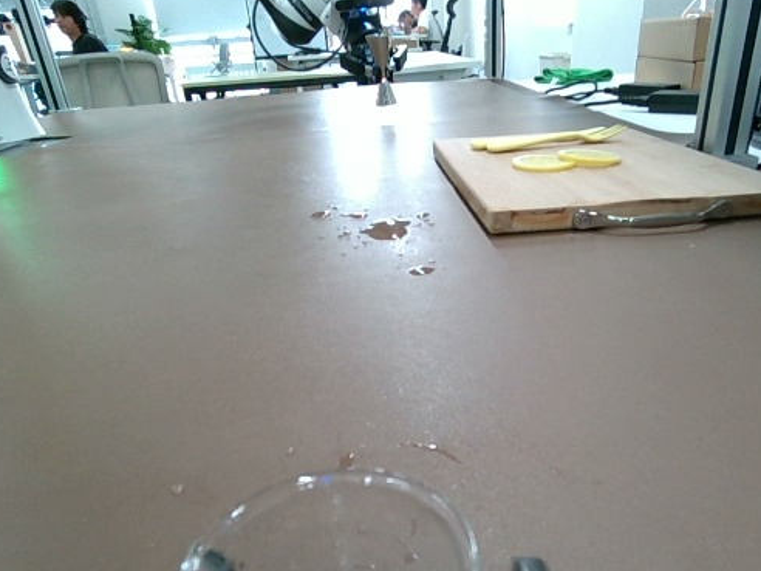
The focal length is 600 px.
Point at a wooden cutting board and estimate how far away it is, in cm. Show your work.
Pixel: (661, 175)
Opposite edges: (457, 187), (755, 170)
Apparent span = sqrt((755 - 457)^2 + (187 - 170)^2) = 298 px
True span: about 24.6 cm
Distance = focal length * true span / apparent span = 600 * 24.6 / 298 = 49.5 cm
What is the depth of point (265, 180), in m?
0.652
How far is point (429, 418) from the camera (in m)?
0.234
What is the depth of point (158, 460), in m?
0.220
